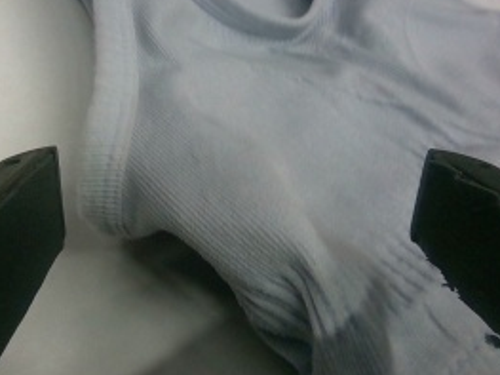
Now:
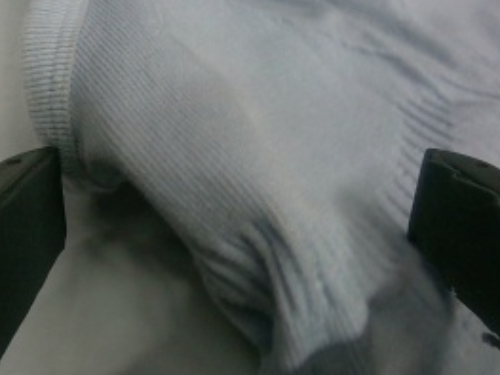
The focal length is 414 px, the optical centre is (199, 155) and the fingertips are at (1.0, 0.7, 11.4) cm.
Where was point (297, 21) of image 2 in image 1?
[316, 79]
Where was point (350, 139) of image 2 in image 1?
[371, 184]
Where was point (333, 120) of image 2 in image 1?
[354, 168]
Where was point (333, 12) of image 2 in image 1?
[348, 68]
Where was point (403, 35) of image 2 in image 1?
[414, 85]
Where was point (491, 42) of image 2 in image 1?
[499, 86]
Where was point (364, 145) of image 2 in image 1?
[383, 188]
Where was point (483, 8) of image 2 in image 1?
[490, 53]
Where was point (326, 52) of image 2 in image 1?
[343, 106]
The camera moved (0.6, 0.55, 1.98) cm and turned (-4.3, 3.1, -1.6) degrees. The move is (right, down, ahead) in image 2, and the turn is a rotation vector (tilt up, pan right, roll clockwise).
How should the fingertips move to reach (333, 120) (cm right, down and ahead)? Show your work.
Same point in image 1: (354, 168)
Lens distortion: small
Without the rotation = (354, 168) rotated by (4.3, -3.1, 1.6) degrees = (329, 141)
Shift in y = 141 - 120 = 21 px
Pixels from centre = 141 - 155 = -14 px
Depth = (focal length · move down - pixels from centre · move ahead) / shift = (414 · 0.55 - (-14) · 1.98) / 21 = (227.7 - (-27.72)) / 21 = 255.42 / 21 = 12.2 cm
Right of the camera = (x - centre x) · depth / focal length = (333 - 199) · 12.2 / 414 = 3.9 cm
Down from the camera = (y - centre y) · depth / focal length = (120 - 155) · 12.2 / 414 = -1.0 cm
From the fingertips = (right, down, depth) - fingertips = (3.9, -1.0, 12.2) - (1.0, 0.7, 11.4) = (2.9, -1.7, 0.8) cm
Between the fingers? maybe
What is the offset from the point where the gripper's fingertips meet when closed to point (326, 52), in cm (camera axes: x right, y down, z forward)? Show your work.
Same point in image 1: (343, 106)
Lens distortion: small
Without the rotation = (343, 106) rotated by (4.3, -3.1, 1.6) degrees = (322, 79)
Shift in y = 79 - 52 = 27 px
Pixels from centre = 79 - 155 = -76 px
Depth = (focal length · move down - pixels from centre · move ahead) / shift = (414 · 0.55 - (-76) · 1.98) / 27 = (227.7 - (-150.48)) / 27 = 378.18 / 27 = 14.0 cm
Right of the camera = (x - centre x) · depth / focal length = (326 - 199) · 14.0 / 414 = 4.3 cm
Down from the camera = (y - centre y) · depth / focal length = (52 - 155) · 14.0 / 414 = -3.5 cm
From the fingertips = (right, down, depth) - fingertips = (4.3, -3.5, 14.0) - (1.0, 0.7, 11.4) = (3.3, -4.2, 2.6) cm
Between the fingers? no
